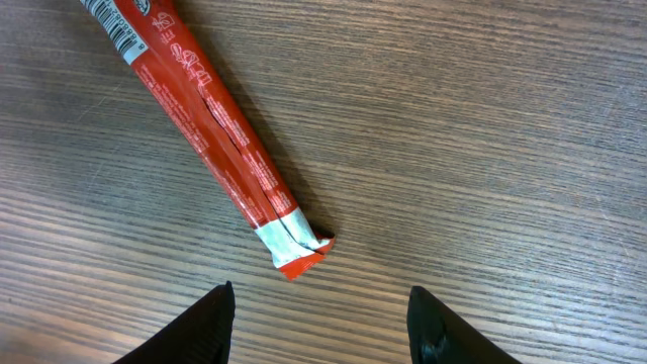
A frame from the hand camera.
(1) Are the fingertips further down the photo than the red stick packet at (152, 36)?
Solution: Yes.
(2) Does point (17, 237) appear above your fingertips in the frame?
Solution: Yes.
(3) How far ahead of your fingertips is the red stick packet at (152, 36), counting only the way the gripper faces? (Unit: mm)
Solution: Approx. 59 millimeters.
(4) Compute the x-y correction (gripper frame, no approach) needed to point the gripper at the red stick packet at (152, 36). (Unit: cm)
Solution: Left by 6.2 centimeters / up by 7.0 centimeters.
